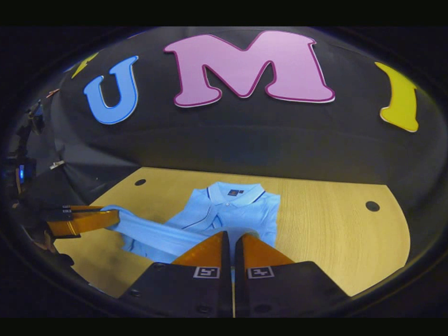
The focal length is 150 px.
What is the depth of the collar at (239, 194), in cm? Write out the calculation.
Actual size: about 17.4 cm
Opposite edges: (207, 193), (260, 196)
Size in pixels = sqrt((260 - 207)^2 + (196 - 193)^2) = 53 px
Depth = focal length * actual size / size in pixels = 150 * 17.4 / 53 = 49.2 cm
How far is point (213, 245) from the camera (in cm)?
11.1
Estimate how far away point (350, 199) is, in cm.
38.5
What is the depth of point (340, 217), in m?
0.335
